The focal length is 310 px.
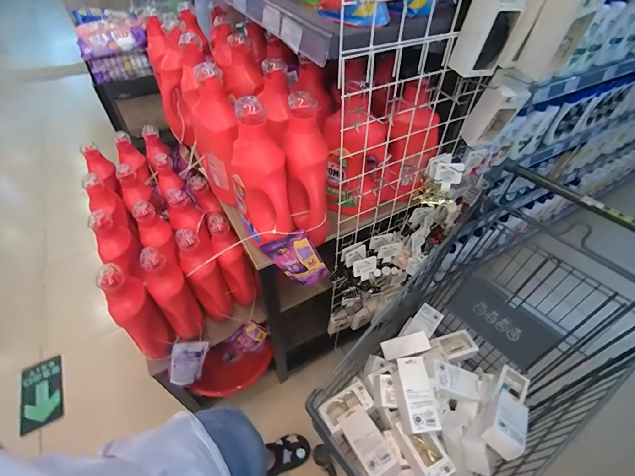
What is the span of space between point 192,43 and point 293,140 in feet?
1.439

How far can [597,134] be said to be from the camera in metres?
1.471

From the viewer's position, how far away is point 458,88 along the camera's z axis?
0.631m

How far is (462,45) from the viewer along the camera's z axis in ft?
1.761

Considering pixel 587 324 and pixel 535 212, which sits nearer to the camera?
pixel 587 324

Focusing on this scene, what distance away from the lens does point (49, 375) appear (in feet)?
4.472

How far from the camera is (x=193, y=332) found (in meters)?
0.883

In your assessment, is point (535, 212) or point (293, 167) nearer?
point (293, 167)

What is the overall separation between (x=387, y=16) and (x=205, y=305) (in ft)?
2.581

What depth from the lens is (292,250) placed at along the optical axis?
0.677m

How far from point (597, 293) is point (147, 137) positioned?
1422mm

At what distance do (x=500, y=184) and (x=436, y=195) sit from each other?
679mm

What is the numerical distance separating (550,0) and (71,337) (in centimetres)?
215.6

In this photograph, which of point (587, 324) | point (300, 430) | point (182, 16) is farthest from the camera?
point (300, 430)

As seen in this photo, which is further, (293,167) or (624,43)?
(624,43)

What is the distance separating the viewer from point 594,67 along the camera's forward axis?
100.4 cm

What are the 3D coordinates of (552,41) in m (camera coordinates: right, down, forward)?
(0.402, -0.337, 0.524)

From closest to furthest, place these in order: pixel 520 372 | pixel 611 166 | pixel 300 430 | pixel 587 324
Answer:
pixel 587 324 → pixel 520 372 → pixel 300 430 → pixel 611 166

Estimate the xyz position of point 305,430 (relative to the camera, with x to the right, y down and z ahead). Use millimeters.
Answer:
(-52, 803, 1286)

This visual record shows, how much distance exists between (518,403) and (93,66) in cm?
263.5

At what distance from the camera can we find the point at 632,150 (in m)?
1.967

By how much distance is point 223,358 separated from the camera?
4.179ft

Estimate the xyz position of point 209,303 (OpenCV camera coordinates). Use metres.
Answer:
(-0.307, 0.186, 0.878)
